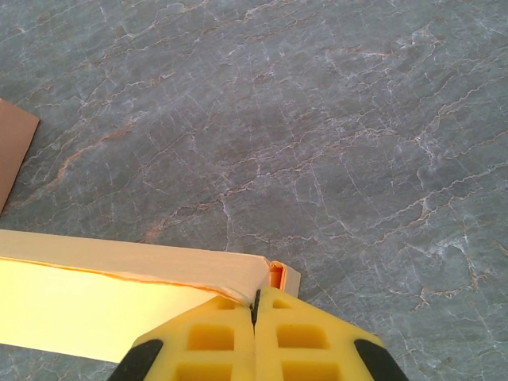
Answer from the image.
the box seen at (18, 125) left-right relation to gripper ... left
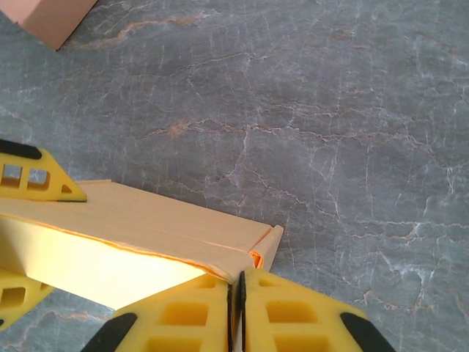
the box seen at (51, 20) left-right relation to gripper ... left
